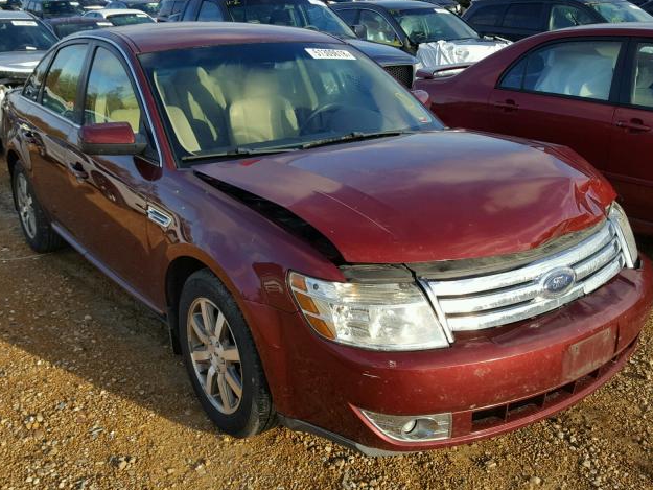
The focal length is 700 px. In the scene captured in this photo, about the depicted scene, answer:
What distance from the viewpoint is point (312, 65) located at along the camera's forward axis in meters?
3.84

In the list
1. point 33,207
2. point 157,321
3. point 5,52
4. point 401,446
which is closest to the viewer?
point 401,446

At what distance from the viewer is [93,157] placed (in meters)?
3.78

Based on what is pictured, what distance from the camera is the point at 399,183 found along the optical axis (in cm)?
278

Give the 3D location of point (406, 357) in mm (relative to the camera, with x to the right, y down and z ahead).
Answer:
(265, 372, 2317)

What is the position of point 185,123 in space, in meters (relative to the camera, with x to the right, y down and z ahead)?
(-0.67, -0.58, 3.34)

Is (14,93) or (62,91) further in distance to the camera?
(14,93)

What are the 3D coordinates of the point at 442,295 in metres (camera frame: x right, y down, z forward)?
(0.39, 0.17, 2.39)

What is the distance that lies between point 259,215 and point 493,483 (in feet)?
4.51

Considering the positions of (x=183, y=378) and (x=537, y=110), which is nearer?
(x=183, y=378)

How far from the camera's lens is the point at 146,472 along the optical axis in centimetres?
284

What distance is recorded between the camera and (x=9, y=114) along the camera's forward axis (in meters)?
5.30

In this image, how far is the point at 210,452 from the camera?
294cm

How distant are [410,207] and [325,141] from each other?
0.97 metres

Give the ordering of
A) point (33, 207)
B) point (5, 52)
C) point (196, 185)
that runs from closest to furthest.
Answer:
point (196, 185) < point (33, 207) < point (5, 52)

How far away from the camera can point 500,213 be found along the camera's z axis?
2579mm

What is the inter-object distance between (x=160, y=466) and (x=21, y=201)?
3.24m

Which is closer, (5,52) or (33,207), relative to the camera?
(33,207)

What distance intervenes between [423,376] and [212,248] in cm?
99

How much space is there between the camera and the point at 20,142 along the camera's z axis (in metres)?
4.97

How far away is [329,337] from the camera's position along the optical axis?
7.79ft

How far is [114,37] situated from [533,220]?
2484 mm

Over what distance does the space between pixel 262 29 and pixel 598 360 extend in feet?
8.42
